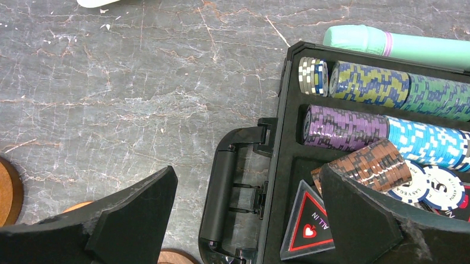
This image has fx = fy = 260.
Sliding the teal tube @ 463,54 over to the brown saucer @ 11,185 would move it in the image in this vertical direction: down.
The photo shows the teal tube @ 463,54, relative to the brown saucer @ 11,185, on the right.
